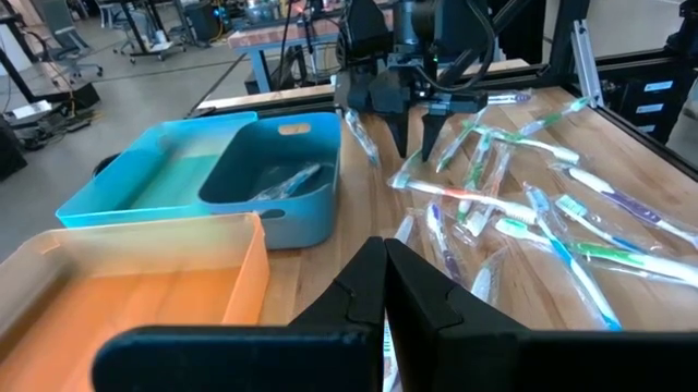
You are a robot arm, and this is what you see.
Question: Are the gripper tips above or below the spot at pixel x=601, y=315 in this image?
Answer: Above

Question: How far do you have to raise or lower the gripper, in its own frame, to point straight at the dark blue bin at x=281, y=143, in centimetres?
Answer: 4.5 cm down

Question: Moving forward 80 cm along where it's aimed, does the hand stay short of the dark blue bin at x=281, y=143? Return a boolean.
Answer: False

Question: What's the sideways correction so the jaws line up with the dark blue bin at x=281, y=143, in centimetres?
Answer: 11.4 cm left

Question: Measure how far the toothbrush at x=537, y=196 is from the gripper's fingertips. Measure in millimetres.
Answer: ~350 mm

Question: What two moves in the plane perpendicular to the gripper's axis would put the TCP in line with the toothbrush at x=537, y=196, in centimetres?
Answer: 19.8 cm right; 7.7 cm down

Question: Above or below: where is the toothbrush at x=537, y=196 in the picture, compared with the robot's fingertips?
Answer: Above

